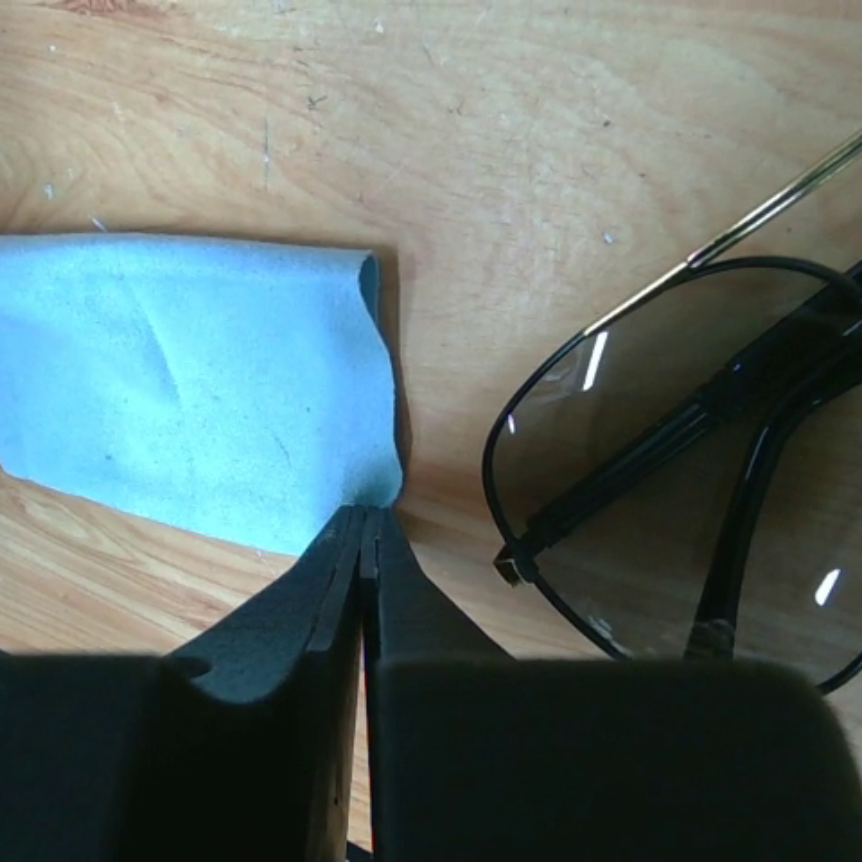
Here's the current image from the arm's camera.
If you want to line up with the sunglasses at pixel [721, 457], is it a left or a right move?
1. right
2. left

1. right

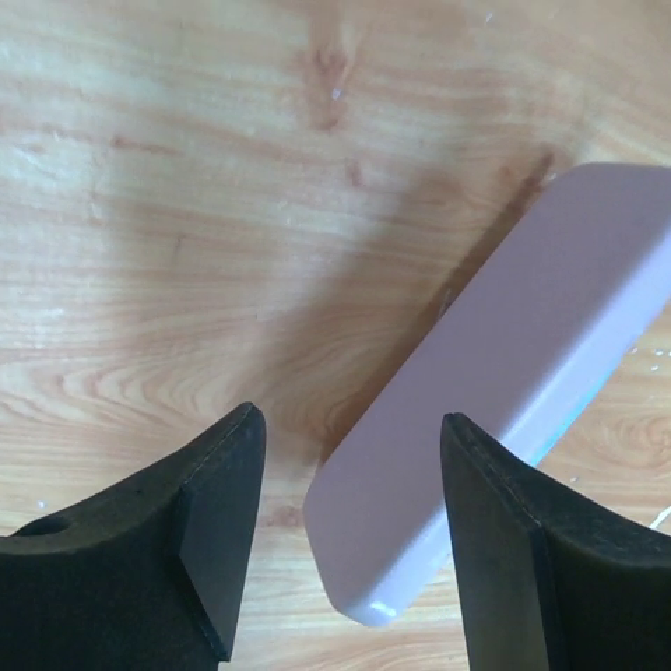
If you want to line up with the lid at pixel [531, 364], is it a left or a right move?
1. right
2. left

1. right

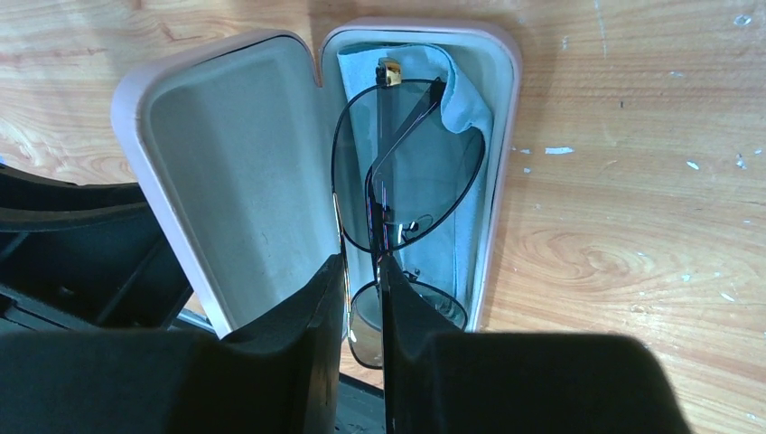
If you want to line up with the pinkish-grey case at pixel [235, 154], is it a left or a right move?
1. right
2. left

2. left

